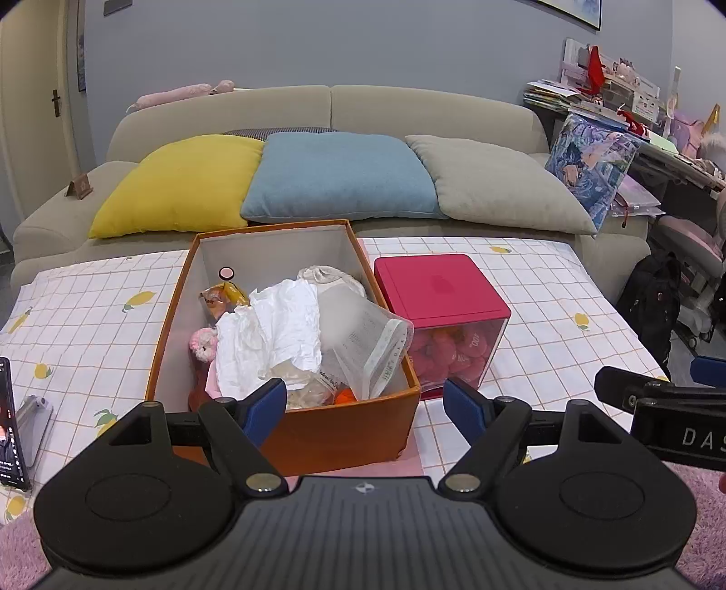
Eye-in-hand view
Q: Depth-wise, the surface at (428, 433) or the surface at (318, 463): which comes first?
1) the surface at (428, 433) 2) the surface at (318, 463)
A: 2
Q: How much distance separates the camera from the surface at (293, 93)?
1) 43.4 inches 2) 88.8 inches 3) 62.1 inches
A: 1
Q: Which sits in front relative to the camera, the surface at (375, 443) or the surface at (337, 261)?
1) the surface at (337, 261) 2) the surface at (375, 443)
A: 2
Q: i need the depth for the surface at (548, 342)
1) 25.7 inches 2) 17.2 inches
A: 2
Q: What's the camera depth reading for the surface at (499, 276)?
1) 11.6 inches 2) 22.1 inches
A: 2
